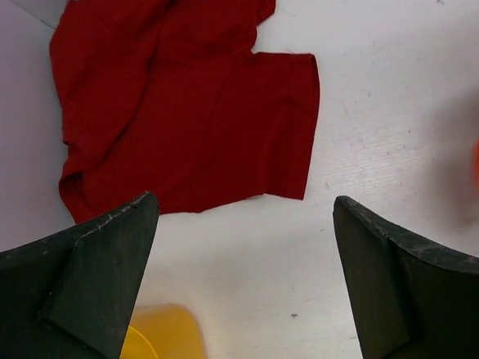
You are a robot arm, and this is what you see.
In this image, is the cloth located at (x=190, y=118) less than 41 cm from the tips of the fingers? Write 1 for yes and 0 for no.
1

